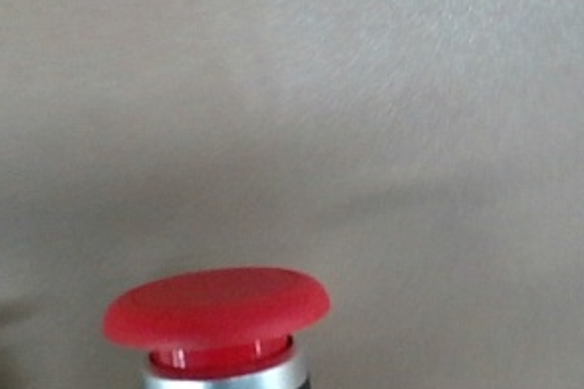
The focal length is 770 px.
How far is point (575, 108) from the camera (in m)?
0.196
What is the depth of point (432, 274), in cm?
20.4
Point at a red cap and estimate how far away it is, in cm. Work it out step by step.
Location: (215, 312)
Edge pixels: (106, 333), (325, 311)
Size in pixels = √((325 - 106)² + (333 - 311)²) = 220 px
Real size ≈ 3.9 cm
Distance from the camera = focal length · real size / size in pixels = 770 · 3.9 / 220 = 13.7 cm
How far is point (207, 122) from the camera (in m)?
0.196
